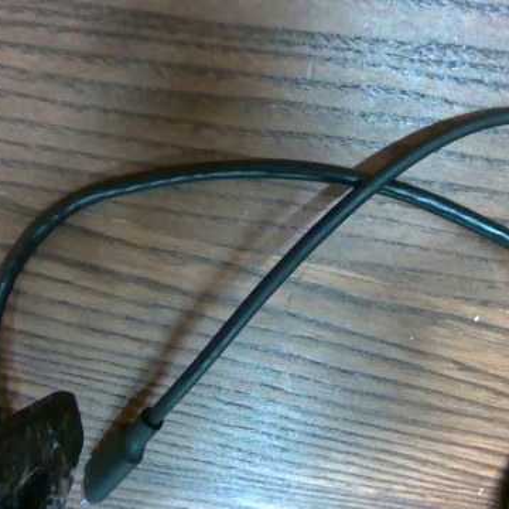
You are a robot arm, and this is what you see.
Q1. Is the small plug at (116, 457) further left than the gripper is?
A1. Yes.

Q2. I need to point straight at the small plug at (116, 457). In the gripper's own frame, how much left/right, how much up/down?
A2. 5.0 centimetres left / 2.9 centimetres down.

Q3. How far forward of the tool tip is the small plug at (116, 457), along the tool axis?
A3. Roughly 1.4 centimetres.

